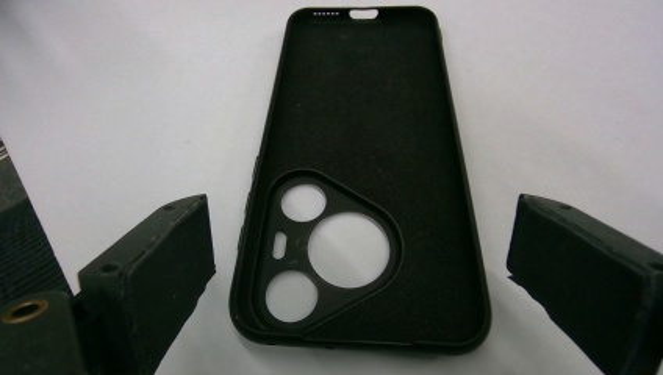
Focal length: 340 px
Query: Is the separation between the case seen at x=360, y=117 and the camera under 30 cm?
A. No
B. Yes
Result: B
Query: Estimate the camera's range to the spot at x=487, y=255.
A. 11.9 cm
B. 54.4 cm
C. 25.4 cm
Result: A
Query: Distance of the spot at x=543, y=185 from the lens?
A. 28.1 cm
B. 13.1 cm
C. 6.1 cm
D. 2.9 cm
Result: B
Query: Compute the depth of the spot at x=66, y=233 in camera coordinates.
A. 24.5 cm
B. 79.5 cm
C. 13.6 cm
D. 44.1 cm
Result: C
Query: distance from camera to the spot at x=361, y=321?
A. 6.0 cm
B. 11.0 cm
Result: B
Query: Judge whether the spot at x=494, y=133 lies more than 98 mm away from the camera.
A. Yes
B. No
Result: A
